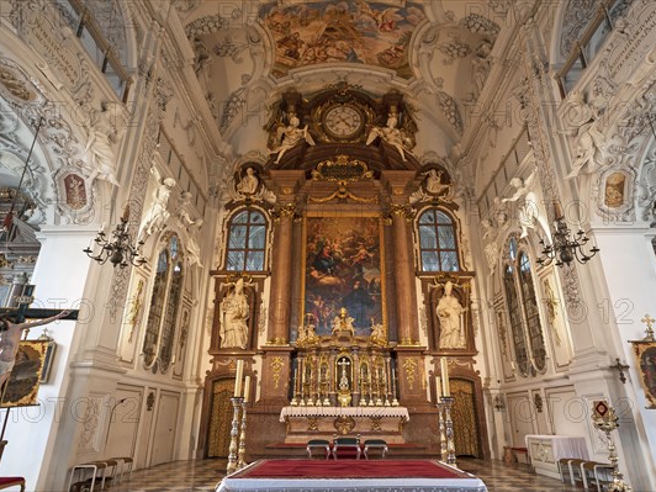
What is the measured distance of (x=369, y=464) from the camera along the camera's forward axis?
4451mm

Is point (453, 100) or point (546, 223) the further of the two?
point (453, 100)

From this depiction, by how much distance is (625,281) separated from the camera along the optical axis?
6639mm

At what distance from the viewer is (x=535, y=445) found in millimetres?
8383

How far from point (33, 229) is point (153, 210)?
387 cm

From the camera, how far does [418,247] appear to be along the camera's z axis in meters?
13.9

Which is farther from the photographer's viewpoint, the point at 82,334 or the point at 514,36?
the point at 514,36

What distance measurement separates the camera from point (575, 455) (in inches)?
288

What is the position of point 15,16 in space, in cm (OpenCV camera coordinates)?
(-416, -306, 573)

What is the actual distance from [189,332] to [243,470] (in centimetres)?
845

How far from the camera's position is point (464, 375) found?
473 inches

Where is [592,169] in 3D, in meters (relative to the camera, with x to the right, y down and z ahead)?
(4.42, -1.28, 6.92)

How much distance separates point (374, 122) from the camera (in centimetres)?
1532

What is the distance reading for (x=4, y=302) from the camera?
10067 millimetres

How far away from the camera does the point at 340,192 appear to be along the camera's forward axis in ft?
46.3

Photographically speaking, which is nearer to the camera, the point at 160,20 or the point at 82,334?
the point at 82,334

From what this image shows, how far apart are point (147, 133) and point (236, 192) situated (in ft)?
19.6

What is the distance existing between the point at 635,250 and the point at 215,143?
11.9 m

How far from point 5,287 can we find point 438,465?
34.8 ft

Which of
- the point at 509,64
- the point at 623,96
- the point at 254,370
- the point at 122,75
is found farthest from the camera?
the point at 254,370

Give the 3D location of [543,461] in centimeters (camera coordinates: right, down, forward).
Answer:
(412, 413, 796)

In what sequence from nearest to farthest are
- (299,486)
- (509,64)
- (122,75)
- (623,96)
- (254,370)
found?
1. (299,486)
2. (623,96)
3. (122,75)
4. (509,64)
5. (254,370)

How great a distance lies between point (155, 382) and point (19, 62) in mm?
6978
